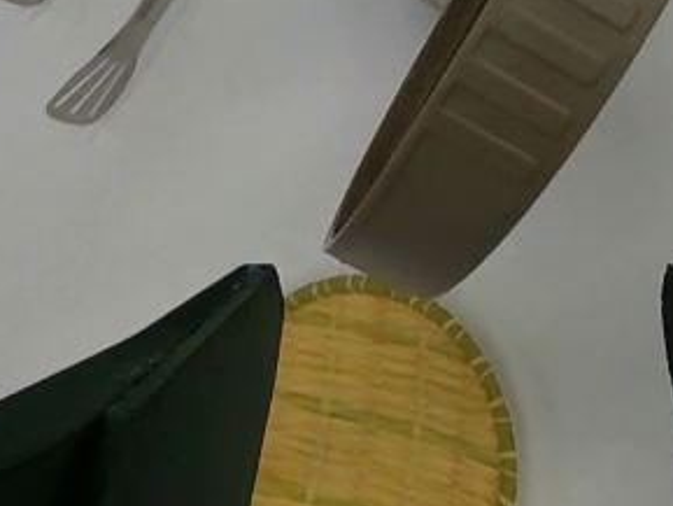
Depth of the lid near [567, 31] from the viewer? Use m. Number only.
0.110
Let me know the depth of the spot at [133, 402]. Use m. Number only.
0.095
What distance separates the plate near [392, 465] from the camera? Use m. Number only.
0.459
At what distance from the camera does the spot at [581, 1] appear? Use m. Number only.
0.108
Report the depth value at the spot at [289, 385]. Use m. Number only.
0.493
Checking: how far is the spot at [257, 115] from my camera right now? Use m. Number only.
0.538
